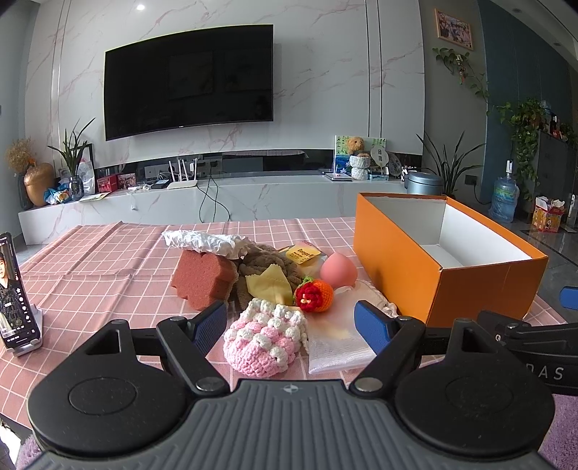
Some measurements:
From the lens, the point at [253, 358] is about 24.2 centimetres away.
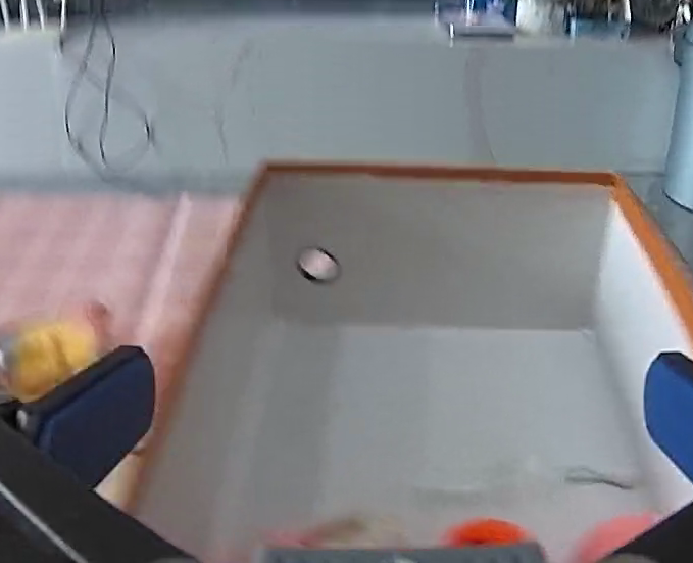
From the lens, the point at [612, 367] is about 42.3 centimetres away.
